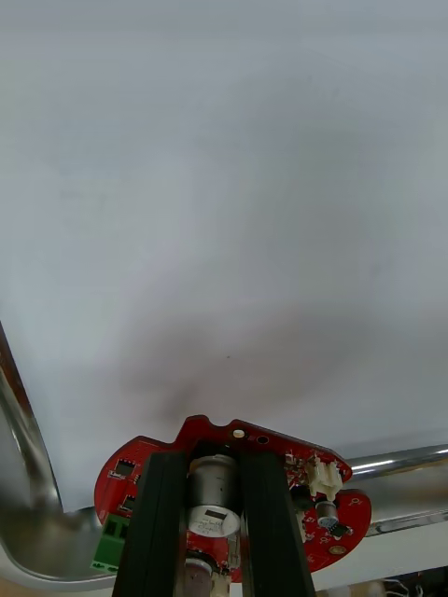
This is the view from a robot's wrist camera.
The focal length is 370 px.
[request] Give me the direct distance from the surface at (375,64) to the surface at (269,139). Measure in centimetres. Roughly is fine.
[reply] 4 centimetres.
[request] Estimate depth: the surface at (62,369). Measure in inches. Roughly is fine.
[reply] 6 inches.
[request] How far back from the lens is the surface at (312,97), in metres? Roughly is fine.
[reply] 0.11 metres.
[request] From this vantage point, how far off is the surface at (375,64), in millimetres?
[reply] 109 millimetres.
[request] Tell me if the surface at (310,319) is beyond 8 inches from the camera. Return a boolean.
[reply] False
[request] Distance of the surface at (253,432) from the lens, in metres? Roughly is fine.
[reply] 0.11 metres.
